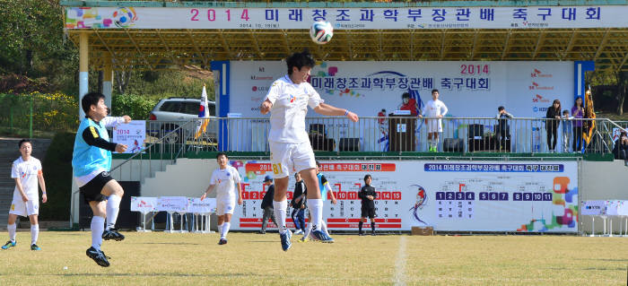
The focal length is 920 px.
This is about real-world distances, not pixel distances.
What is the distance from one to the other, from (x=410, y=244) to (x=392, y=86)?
13.0 metres

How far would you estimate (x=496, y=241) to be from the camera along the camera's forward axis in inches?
820

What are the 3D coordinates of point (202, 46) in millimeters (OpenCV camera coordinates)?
(-3809, -3305, 31219)

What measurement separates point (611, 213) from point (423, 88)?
8.78 metres

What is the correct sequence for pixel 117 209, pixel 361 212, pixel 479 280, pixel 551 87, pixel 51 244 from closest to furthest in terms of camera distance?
pixel 479 280
pixel 117 209
pixel 51 244
pixel 361 212
pixel 551 87

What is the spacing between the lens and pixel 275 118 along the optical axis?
10.8 m

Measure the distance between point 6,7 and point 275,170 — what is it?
4505cm

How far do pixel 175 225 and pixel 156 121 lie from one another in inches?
123

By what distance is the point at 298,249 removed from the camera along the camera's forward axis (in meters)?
15.6

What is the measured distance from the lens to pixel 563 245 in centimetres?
1881

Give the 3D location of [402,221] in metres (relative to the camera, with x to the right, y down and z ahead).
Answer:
(2.45, 2.19, 25.41)

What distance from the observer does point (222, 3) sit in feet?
89.9

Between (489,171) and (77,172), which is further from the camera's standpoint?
(489,171)

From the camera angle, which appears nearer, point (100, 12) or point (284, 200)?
point (284, 200)

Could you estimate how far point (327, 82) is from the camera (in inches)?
1229

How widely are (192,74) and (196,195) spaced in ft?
126

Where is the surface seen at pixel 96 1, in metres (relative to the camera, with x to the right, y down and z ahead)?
(-6.55, -4.27, 27.55)

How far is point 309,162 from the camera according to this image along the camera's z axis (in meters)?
10.7

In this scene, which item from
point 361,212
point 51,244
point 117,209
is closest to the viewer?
point 117,209

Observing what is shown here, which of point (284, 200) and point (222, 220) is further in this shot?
point (222, 220)

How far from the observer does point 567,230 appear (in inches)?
993

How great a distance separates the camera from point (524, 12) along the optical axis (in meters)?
26.9

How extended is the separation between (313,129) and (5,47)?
107 feet
